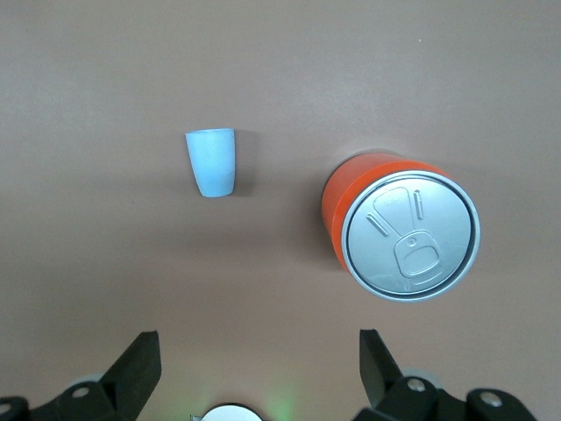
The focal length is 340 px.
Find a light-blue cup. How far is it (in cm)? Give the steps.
Pixel: (211, 146)
Edge pixels: (210, 129), (210, 196)
Size in pixels = 196 - 129 = 67 px
True size ~ 11.2 cm
Depth = focal length * true size / size in pixels = 340 * 11.2 / 67 = 56.8 cm
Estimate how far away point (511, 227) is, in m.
0.599
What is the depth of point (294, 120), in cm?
57.6
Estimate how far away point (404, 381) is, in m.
0.107
